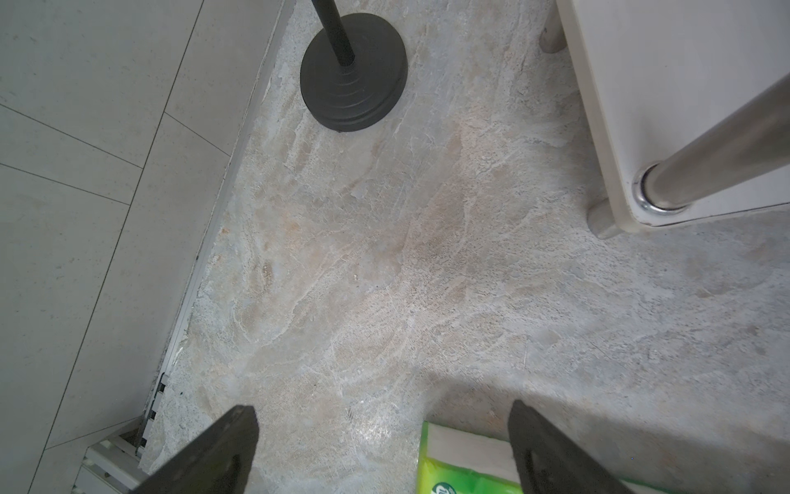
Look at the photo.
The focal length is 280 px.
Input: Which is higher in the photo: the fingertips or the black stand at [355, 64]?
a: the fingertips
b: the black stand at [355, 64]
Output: b
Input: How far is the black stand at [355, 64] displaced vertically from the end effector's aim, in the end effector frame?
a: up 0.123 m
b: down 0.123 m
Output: a
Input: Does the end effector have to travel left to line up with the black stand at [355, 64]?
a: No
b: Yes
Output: b
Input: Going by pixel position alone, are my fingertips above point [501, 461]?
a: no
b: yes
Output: b
